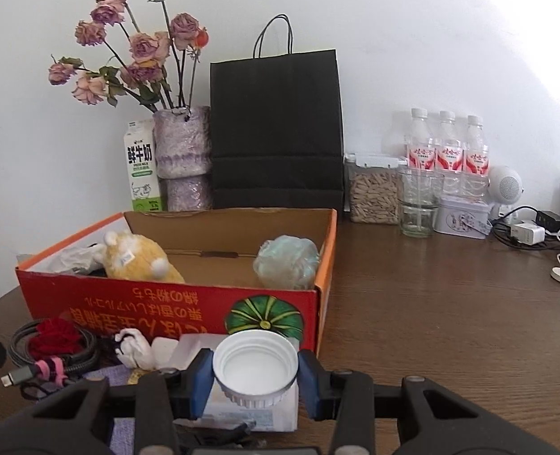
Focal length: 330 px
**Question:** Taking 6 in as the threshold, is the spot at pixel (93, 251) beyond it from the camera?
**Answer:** yes

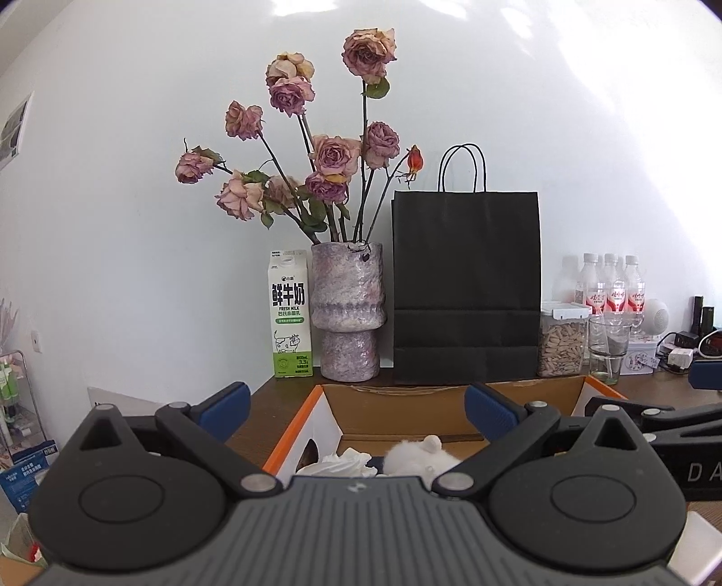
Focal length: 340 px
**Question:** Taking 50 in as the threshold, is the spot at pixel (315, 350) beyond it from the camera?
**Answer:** no

